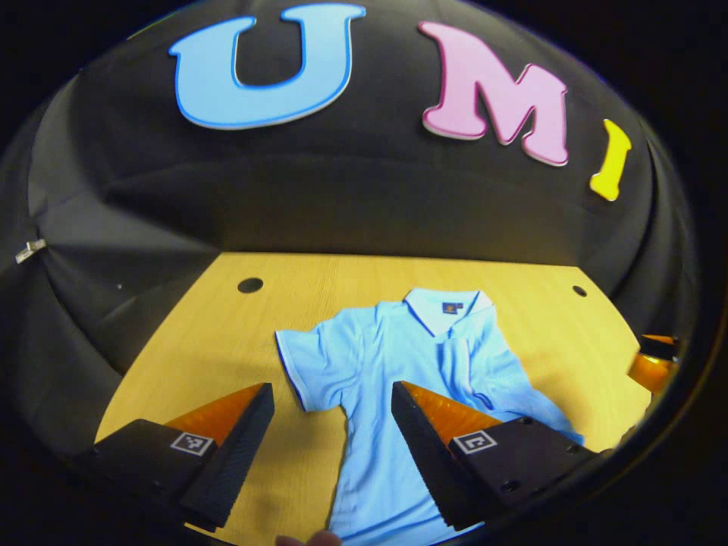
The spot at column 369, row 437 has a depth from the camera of 21.2 centimeters.
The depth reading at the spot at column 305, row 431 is 21.7 centimeters.
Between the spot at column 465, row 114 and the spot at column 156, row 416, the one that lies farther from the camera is the spot at column 465, row 114.
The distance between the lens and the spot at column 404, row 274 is 52.1 centimeters.
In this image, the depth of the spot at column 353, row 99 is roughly 29.1 centimeters.
